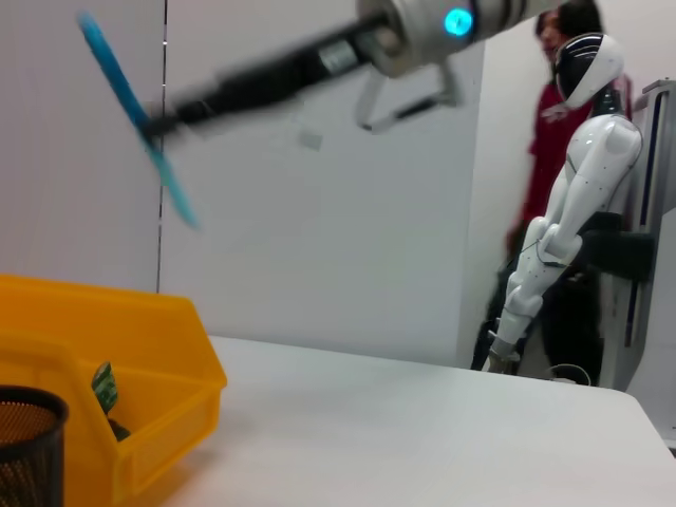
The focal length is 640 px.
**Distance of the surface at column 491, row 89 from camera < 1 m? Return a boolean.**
false

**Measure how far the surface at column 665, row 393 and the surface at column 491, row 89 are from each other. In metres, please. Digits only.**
1.29

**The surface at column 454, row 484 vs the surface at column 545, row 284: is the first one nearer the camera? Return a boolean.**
true

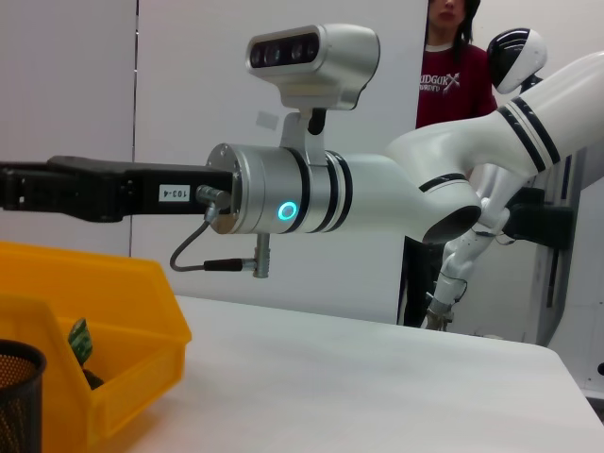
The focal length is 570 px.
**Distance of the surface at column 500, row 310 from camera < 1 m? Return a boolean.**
false

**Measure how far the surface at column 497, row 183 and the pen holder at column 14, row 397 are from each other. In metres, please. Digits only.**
1.74

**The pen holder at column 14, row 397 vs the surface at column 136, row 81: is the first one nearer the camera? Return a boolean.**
true

